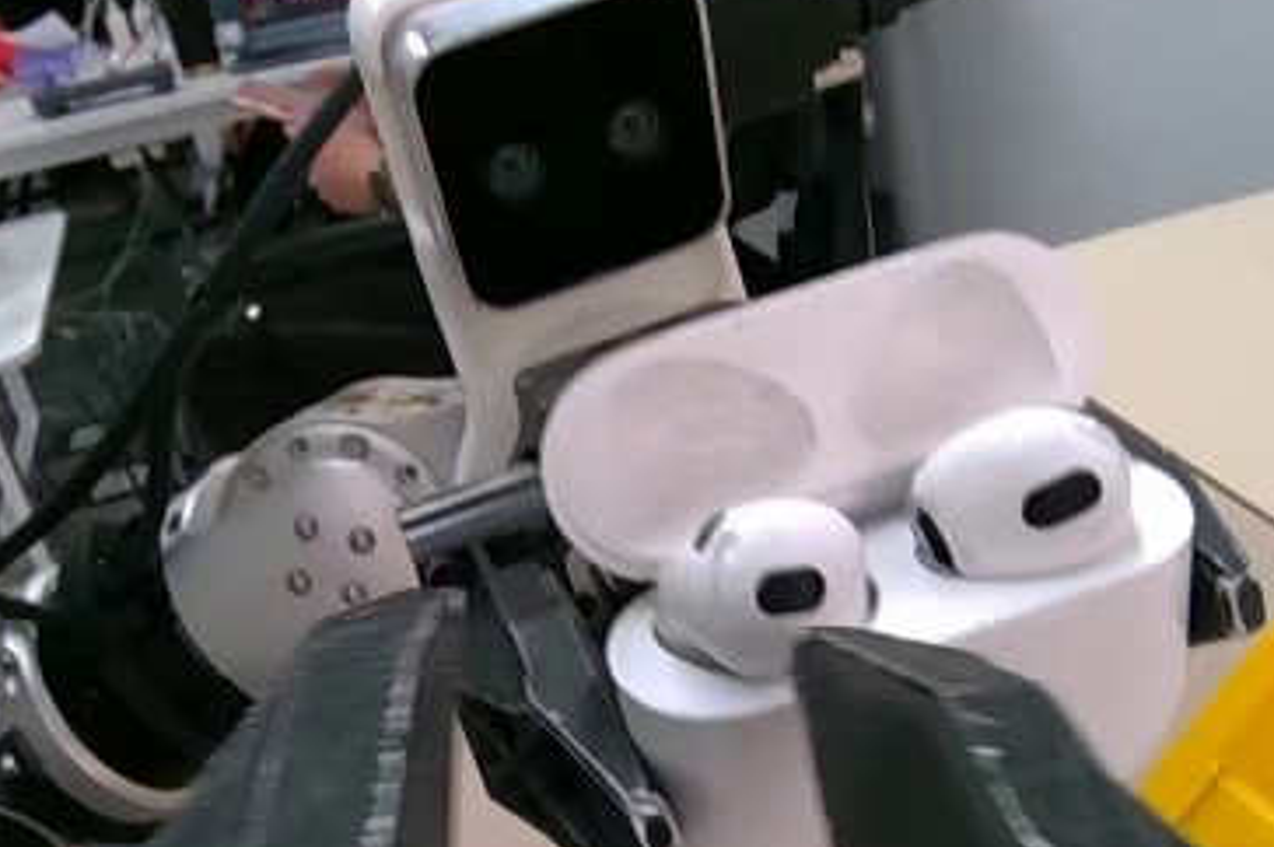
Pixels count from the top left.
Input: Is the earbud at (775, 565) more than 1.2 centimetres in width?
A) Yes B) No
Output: A
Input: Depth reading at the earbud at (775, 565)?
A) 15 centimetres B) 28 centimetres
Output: A
